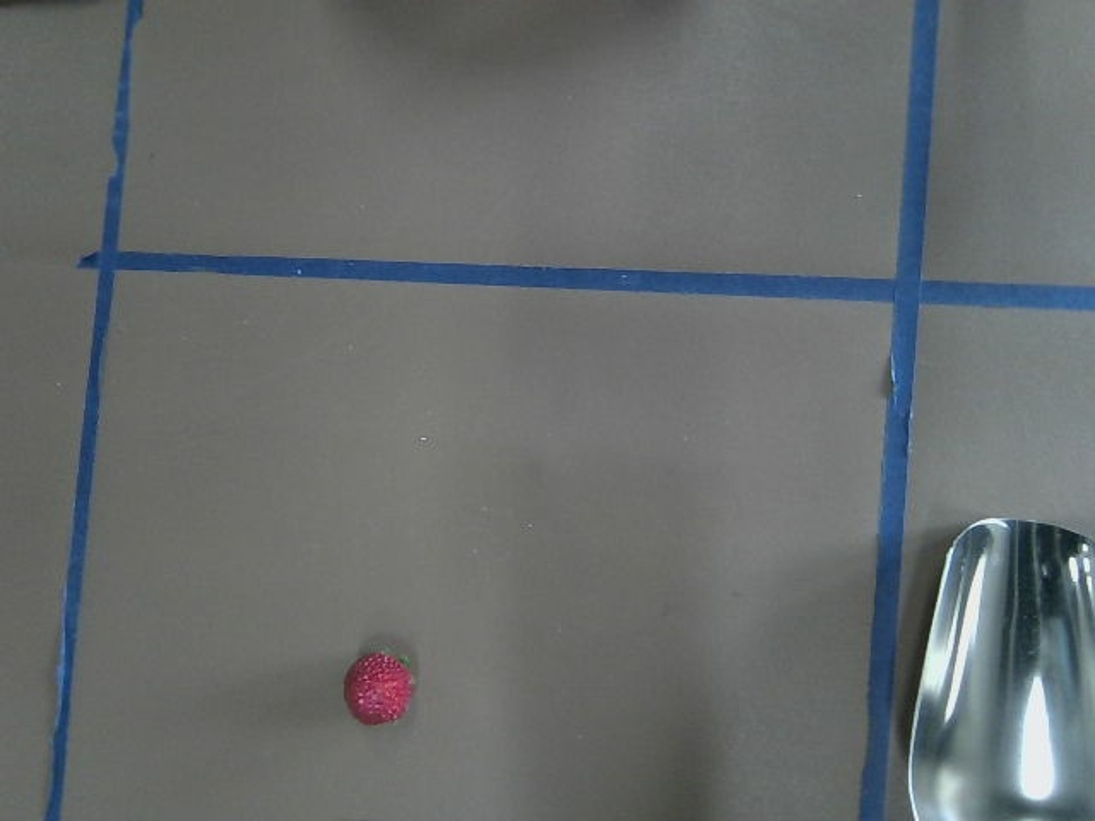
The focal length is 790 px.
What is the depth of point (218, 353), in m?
0.41
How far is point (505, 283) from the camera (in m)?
0.38
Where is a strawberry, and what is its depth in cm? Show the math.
Pixel: (378, 688)
Edges: (345, 676), (409, 701)
Span in the image = sqrt((409 - 345)^2 + (701 - 676)^2) = 69 px
Real span: about 3.1 cm
Depth = focal length * real span / span in the image = 790 * 3.1 / 69 = 35.5 cm
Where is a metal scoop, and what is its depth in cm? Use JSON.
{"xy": [1001, 751], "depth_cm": 30.9}
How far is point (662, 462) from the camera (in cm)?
35.9
